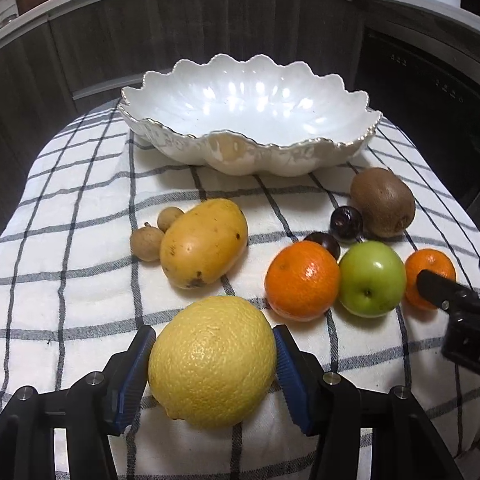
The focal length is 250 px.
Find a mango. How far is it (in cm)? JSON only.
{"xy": [203, 243], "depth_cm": 14.5}
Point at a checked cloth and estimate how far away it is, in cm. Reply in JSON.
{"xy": [60, 275], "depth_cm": 17.7}
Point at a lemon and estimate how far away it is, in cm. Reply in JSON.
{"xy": [212, 361], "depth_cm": 8.4}
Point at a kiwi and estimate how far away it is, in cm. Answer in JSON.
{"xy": [382, 202], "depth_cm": 15.5}
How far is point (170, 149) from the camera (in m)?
0.184
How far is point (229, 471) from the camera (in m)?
0.104
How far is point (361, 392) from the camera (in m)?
0.068
